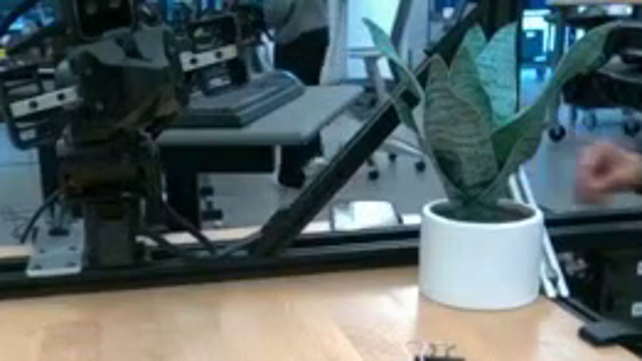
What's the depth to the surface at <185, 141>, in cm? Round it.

Around 115 centimetres.

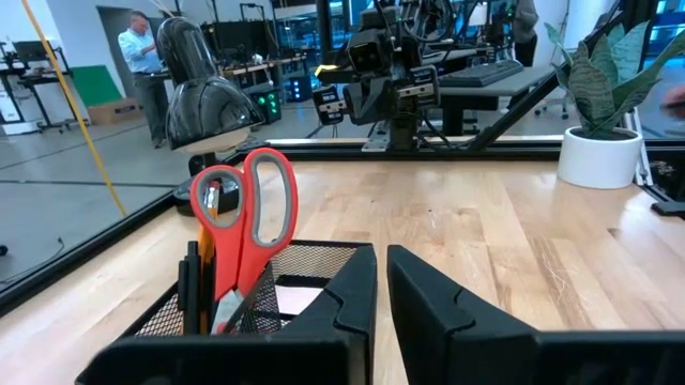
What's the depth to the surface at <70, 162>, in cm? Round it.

Around 411 centimetres.

